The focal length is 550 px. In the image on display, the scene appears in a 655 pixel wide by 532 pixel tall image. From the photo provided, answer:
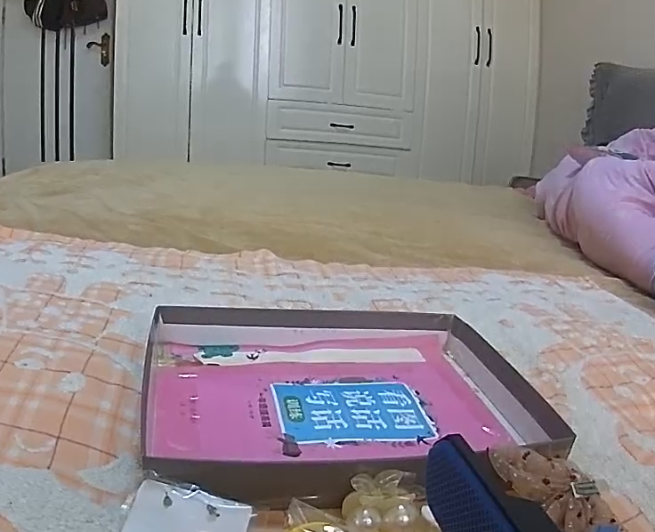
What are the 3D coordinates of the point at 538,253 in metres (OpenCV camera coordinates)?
(0.449, -0.030, 1.097)

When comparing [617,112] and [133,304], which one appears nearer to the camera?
[133,304]

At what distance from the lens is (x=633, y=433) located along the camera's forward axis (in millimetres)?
424

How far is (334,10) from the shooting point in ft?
8.80

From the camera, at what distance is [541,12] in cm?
286.2

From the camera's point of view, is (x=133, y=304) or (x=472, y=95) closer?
(x=133, y=304)

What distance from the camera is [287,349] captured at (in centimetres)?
51.3

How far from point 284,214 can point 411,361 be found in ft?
2.08

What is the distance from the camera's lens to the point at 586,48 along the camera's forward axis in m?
2.49

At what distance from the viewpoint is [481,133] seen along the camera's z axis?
118.19 inches

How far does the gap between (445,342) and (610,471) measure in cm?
22.8

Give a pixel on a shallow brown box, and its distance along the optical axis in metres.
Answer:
(511, 381), 0.454 metres

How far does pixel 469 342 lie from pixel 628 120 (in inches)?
75.09

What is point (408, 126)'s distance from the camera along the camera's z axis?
2.92 meters

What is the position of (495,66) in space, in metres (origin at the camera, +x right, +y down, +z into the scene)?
(1.004, -1.123, 2.906)

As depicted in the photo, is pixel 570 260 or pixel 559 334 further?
pixel 570 260

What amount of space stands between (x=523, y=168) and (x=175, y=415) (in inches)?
121.70

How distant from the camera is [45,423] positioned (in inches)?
13.37

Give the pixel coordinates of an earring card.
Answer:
(186, 514)
